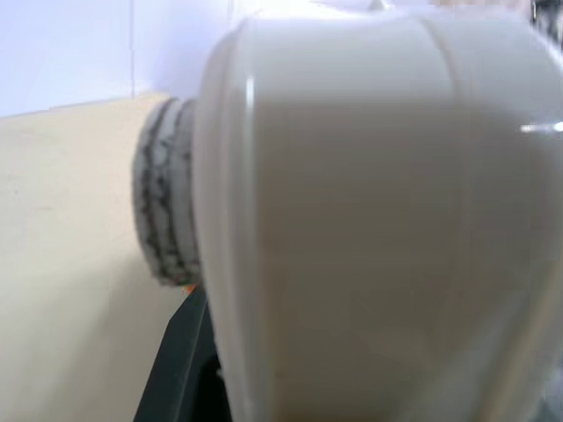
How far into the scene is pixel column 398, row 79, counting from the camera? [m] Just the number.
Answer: 0.075
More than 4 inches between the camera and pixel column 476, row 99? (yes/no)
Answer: no
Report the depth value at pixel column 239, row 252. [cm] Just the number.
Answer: 7.2
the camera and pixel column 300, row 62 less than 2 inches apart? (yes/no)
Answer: no
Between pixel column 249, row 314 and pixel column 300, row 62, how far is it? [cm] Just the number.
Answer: 5.1
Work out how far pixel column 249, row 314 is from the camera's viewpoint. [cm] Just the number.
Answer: 7.2
